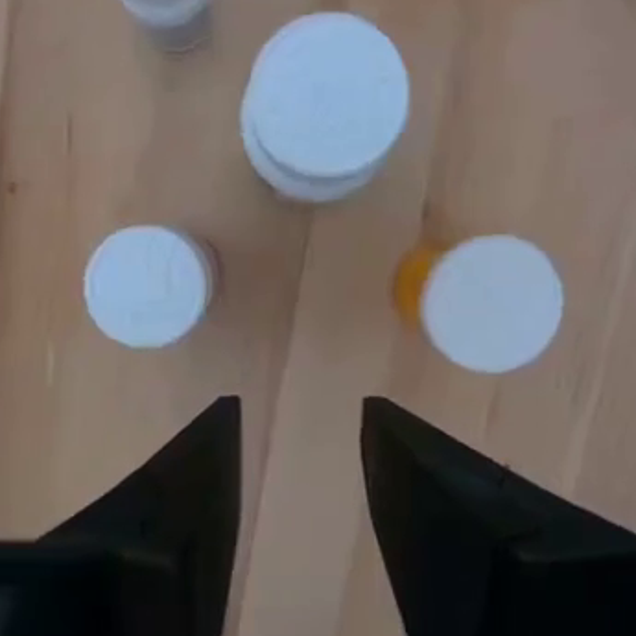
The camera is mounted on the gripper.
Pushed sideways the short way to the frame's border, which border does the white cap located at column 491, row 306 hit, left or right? Right.
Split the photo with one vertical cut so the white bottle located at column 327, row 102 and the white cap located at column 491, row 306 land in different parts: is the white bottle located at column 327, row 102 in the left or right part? Left.
